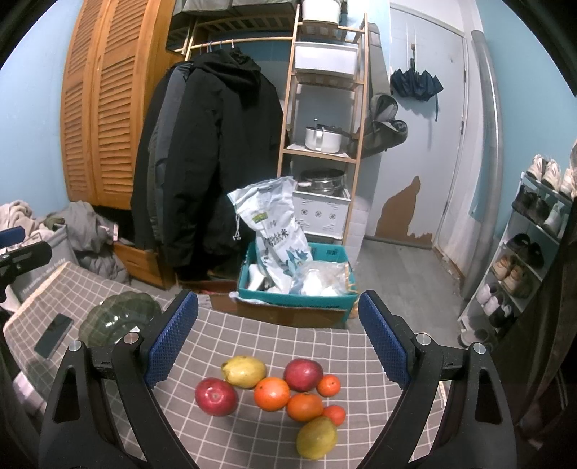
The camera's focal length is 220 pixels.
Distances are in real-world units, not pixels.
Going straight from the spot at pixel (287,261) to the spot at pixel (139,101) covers 31.3 in.
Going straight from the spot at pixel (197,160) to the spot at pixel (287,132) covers 20.6 in.
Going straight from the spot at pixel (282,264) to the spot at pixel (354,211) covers 25.4 in.
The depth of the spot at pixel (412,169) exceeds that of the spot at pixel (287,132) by 16.9 in.
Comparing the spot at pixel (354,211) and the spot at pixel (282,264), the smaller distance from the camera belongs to the spot at pixel (282,264).
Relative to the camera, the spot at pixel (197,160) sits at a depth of 24.1 in.
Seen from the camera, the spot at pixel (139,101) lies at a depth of 23.5 in.
